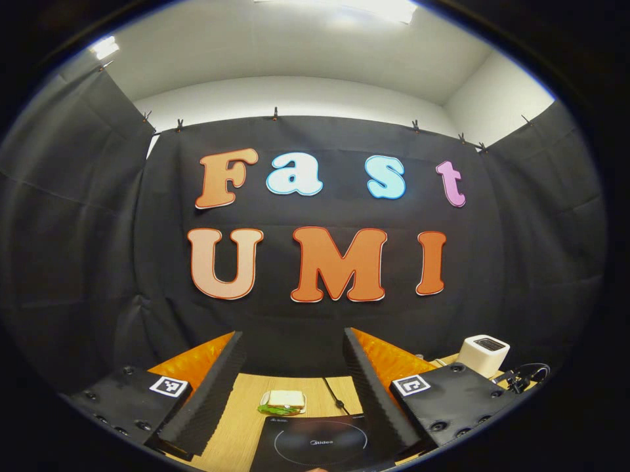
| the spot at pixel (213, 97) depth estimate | 1.641 m |
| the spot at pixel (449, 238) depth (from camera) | 0.787 m |
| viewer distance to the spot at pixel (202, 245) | 0.739 m |
